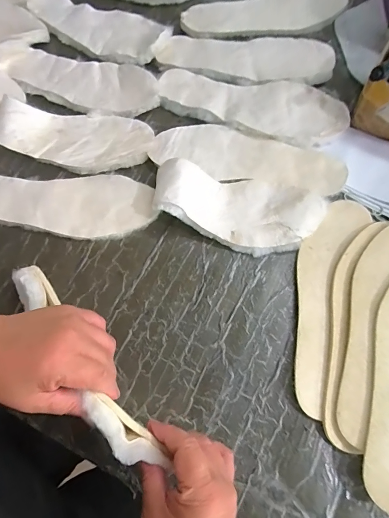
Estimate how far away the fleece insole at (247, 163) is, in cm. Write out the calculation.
Endpoints: (155, 136), (344, 185)
Actual span ≈ 27.4 cm
Span in the image = sqrt((344 - 155)^2 + (185 - 136)^2) = 195 px
Focal length ≈ 330 px
Distance = focal length * actual span / span in the image = 330 * 27.4 / 195 = 46.4 cm
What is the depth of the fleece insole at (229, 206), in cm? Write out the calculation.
Endpoints: (155, 189), (315, 230)
Actual span ≈ 21.1 cm
Span in the image = sqrt((315 - 155)^2 + (230 - 189)^2) = 165 px
Distance = focal length * actual span / span in the image = 330 * 21.1 / 165 = 42.2 cm
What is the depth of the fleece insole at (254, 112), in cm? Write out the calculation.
Endpoints: (159, 78), (350, 125)
Actual span ≈ 28.9 cm
Span in the image = sqrt((350 - 159)^2 + (125 - 78)^2) = 197 px
Distance = focal length * actual span / span in the image = 330 * 28.9 / 197 = 48.4 cm
